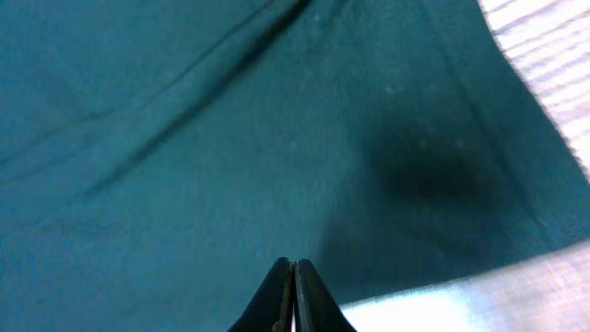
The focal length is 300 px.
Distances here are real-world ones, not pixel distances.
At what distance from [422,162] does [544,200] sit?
0.052 m

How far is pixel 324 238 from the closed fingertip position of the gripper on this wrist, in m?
0.062

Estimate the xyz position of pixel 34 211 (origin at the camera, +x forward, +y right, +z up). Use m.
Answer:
(0.208, -0.181, -0.033)

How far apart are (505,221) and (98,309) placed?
0.247 m

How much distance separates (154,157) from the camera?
17.7 centimetres

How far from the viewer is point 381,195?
14.5cm

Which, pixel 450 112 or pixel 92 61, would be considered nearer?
pixel 450 112

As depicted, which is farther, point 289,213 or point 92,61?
point 92,61

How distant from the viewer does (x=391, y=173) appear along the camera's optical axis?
0.142 meters

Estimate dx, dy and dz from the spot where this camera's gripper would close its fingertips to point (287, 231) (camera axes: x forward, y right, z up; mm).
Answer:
(64, -3, 0)

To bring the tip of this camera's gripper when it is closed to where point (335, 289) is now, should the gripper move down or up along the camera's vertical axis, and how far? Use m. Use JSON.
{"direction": "down", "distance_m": 0.030}

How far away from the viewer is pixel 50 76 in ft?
0.638

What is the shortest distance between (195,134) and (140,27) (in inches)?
2.77

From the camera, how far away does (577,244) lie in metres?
0.125

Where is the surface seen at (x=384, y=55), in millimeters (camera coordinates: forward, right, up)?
(140, 43, 51)

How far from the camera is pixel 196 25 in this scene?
0.160 metres

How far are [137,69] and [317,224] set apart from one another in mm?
135

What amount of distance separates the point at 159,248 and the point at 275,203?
81 mm

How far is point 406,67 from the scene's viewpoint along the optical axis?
0.137m

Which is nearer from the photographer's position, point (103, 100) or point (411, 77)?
point (411, 77)

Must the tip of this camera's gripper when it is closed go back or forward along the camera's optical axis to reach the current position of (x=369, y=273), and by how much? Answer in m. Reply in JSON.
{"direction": "forward", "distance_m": 0.055}

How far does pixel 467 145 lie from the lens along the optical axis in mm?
133

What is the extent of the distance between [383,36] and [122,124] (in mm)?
156

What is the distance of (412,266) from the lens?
144 millimetres

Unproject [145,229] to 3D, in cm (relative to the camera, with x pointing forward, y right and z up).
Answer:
(18.3, -9.1, -4.0)
